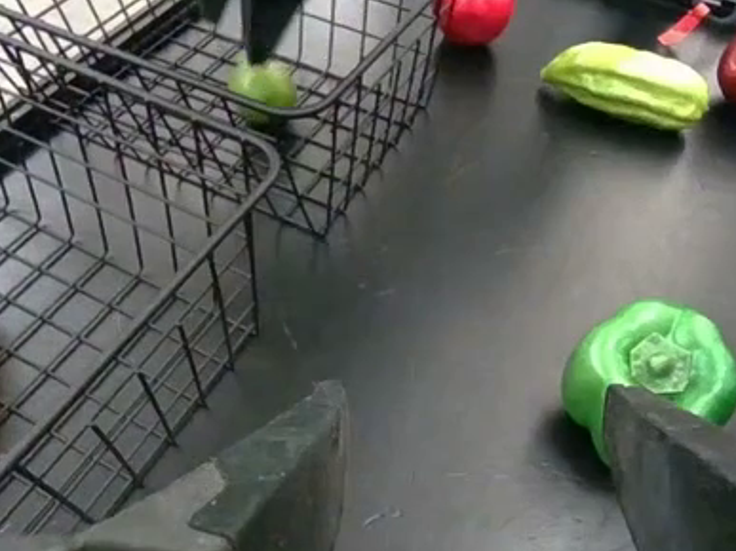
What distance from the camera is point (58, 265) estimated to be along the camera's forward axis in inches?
16.00

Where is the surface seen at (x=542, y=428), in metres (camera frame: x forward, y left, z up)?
(0.328, -0.096, -0.084)

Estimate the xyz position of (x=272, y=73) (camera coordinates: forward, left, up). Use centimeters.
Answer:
(45.2, 6.6, 14.4)

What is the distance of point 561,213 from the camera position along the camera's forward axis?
16.72 inches

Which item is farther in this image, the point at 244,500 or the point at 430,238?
the point at 430,238

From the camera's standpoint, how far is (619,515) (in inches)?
11.72

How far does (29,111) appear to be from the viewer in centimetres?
47.1

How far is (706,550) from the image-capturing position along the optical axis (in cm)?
7.0

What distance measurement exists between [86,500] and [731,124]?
0.522 m

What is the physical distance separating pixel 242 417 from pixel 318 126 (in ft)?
0.773

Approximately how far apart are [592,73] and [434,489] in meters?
0.334

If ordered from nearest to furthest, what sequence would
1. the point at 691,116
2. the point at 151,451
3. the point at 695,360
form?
the point at 695,360
the point at 151,451
the point at 691,116

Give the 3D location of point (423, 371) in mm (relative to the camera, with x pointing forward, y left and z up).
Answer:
(352, -32, -55)

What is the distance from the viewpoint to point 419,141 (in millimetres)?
471

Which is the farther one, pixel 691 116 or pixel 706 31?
pixel 706 31

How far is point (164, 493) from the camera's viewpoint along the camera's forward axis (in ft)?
0.225

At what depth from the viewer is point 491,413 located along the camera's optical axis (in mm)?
334

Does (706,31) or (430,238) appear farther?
(706,31)

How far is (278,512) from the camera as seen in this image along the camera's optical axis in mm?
70

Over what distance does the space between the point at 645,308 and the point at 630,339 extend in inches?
0.80

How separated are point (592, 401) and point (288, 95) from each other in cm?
30.4

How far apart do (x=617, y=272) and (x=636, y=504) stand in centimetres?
33.0

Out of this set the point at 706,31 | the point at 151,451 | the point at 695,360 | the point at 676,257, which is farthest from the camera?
the point at 706,31
